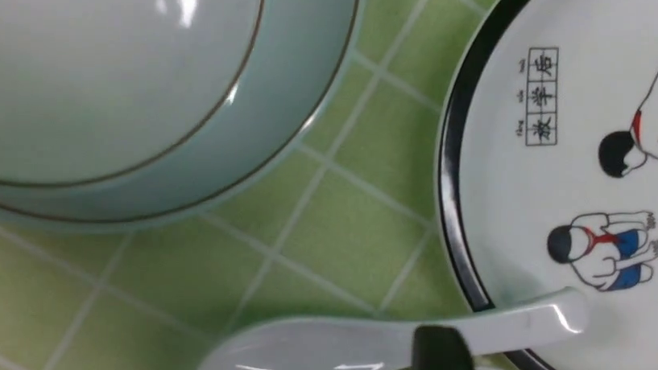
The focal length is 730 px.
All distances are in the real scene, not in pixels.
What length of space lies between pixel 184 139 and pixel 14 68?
5.7 centimetres

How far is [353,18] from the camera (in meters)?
0.242

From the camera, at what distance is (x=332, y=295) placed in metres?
0.267

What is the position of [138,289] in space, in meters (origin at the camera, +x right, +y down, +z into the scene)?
(-0.067, 0.037, 0.255)

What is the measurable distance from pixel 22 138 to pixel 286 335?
110 millimetres

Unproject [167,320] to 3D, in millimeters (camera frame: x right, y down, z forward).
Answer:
(-57, 48, 257)

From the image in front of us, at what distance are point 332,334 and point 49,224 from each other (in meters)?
0.103

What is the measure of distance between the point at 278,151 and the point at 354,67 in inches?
1.72

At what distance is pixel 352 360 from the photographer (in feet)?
0.859

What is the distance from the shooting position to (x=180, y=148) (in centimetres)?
24.0

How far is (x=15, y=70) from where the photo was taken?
0.233m

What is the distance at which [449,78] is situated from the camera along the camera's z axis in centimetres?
26.9

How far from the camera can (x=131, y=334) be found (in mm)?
255

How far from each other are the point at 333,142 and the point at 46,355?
123 mm

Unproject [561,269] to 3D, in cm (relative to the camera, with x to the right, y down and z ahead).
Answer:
(8.7, 3.2, 27.4)

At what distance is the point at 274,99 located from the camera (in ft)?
0.798

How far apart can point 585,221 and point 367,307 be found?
0.088 meters

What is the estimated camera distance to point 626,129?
0.902 ft
